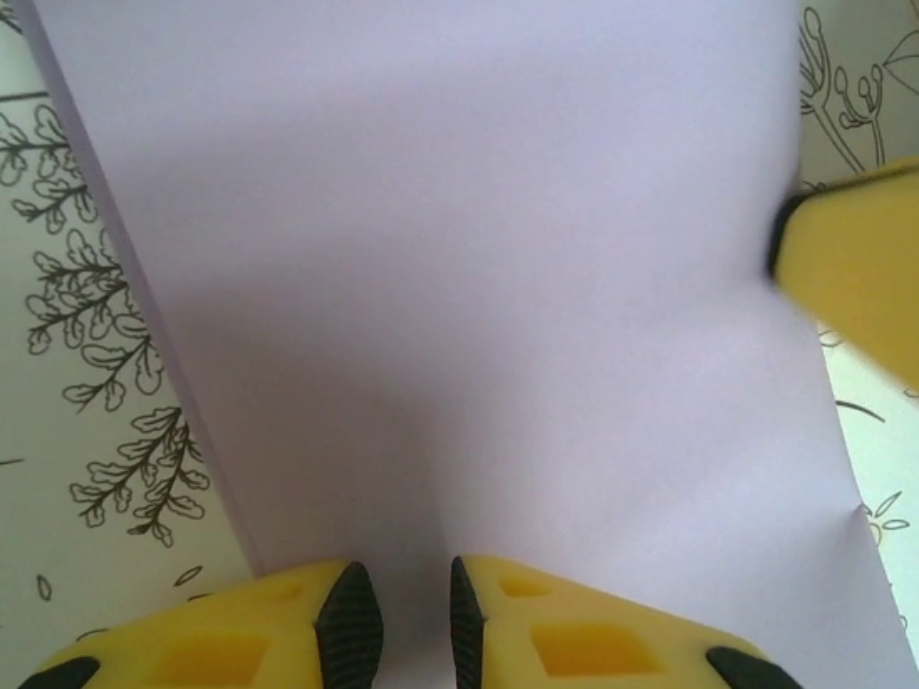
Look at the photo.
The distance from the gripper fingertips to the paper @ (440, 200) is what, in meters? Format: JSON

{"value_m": 0.05}

